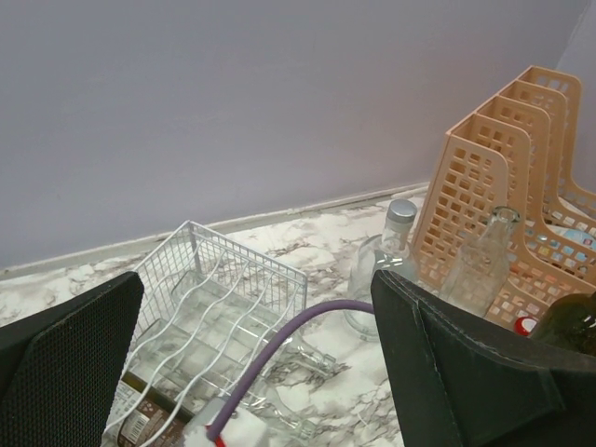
distance camera pixel [6, 267]
That's 70.2 cm.
From the camera, how far is pixel [327, 151]?
78.3 cm or so.
Please report the distance between the lens and pixel [406, 203].
The camera is 50.0 cm from pixel [406, 203].
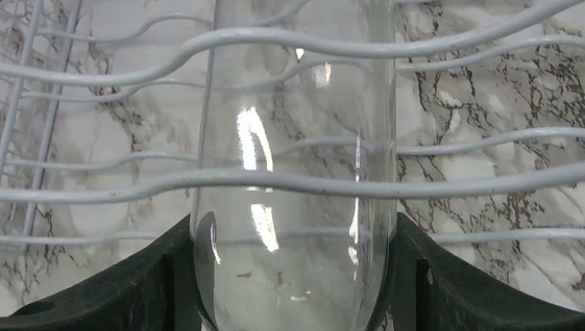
distance camera pixel [108, 28]
That's 29.2 cm.
From the camera, how far is pixel [486, 305]?
7.1 cm or so.
Please report the distance between the lens and pixel [358, 81].
The camera is 13.8 cm from pixel [358, 81].
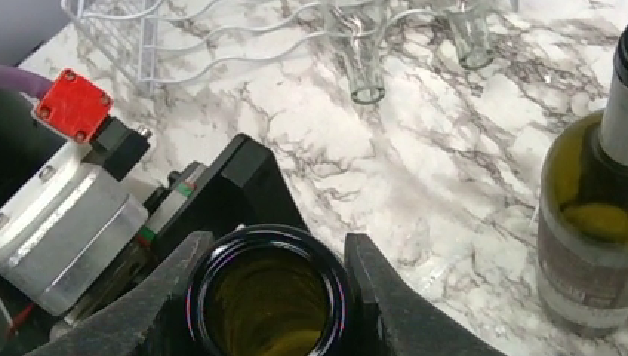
distance camera pixel [357, 57]
That's 60.4 cm.
From the camera, how far is pixel [132, 89]?
66.9 cm or so.
Please report the distance between the lens and pixel [409, 343].
The camera is 8.3 cm from pixel [409, 343].
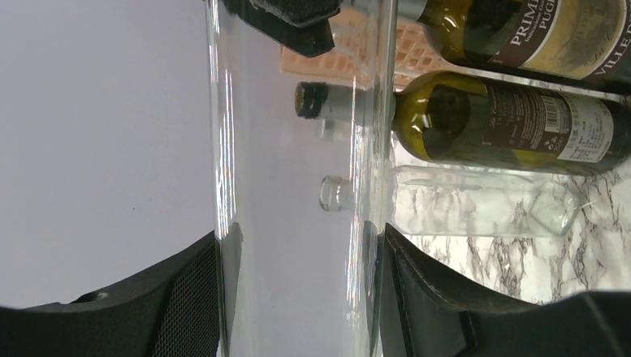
distance camera pixel [348, 204]
That's 11.9 cm.
From the camera, how far is pixel [133, 196]?
63.1 cm or so.
Please report the distance between the lens and pixel [101, 149].
The camera is 62.5 cm from pixel [101, 149].
